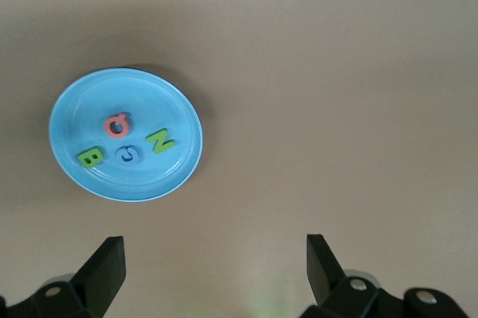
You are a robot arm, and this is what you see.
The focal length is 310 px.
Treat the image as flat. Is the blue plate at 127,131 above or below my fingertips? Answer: above
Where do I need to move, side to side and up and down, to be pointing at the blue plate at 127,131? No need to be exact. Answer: left 5 inches / up 1 inch
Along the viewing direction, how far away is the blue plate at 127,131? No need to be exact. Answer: 17 inches
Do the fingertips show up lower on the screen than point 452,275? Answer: no
